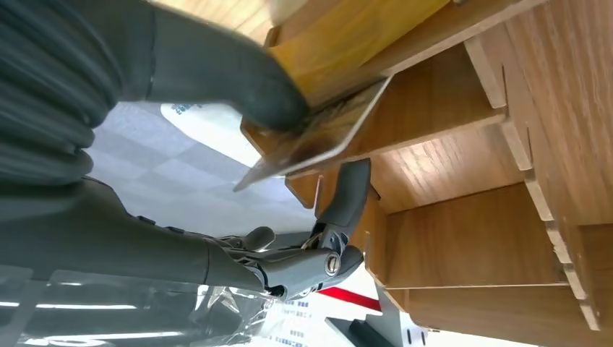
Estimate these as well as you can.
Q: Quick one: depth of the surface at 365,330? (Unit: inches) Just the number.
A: 44.8
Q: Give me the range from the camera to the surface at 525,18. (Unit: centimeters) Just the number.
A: 10.7
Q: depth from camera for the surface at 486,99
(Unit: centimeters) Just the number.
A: 9.6
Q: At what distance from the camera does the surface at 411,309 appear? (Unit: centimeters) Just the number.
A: 20.6
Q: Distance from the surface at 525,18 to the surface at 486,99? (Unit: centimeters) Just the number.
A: 3.9
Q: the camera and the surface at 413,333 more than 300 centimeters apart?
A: no
